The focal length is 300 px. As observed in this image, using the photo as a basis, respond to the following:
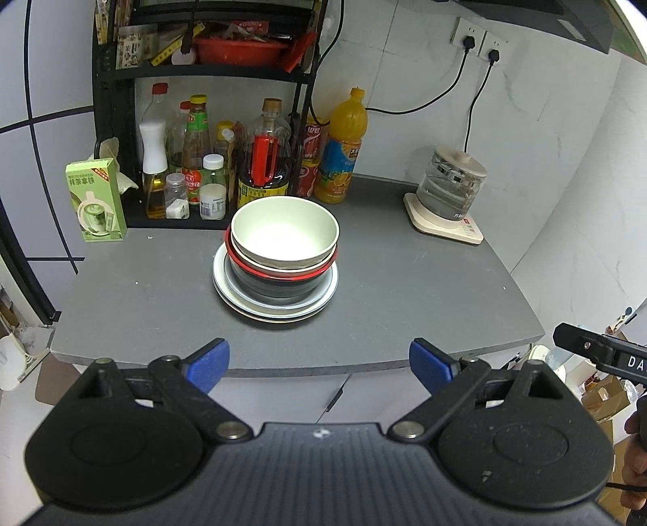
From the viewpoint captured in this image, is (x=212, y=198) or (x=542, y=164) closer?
(x=212, y=198)

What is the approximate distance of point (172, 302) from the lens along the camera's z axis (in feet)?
1.419

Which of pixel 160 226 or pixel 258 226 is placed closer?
pixel 258 226

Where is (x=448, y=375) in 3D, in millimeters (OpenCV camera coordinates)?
(44, 37, 93)

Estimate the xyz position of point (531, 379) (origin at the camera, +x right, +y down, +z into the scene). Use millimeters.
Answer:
(68, 36, 75)

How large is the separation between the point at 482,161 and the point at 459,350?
0.634 meters

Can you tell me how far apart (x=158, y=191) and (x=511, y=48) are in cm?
96.3

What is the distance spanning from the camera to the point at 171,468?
42 millimetres

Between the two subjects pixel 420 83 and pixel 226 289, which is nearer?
pixel 226 289

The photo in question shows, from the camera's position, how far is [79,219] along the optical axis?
0.422 m

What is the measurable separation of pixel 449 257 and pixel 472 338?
9.03 inches

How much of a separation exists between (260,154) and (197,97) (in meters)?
0.169

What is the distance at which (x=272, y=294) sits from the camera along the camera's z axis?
0.417 meters

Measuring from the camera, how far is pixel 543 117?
2.273 feet

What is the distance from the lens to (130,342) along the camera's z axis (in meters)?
0.364

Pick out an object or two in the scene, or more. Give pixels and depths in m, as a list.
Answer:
- orange juice bottle (341, 149): 0.627 m
- black rack (109, 121): 0.462 m
- red-rimmed bowl (278, 287): 0.405 m
- cream bowl (285, 234): 0.470 m
- grey counter (404, 291): 0.562 m
- green carton (95, 200): 0.410 m

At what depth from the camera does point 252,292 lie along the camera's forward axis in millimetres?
424

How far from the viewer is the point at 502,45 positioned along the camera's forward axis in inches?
20.58
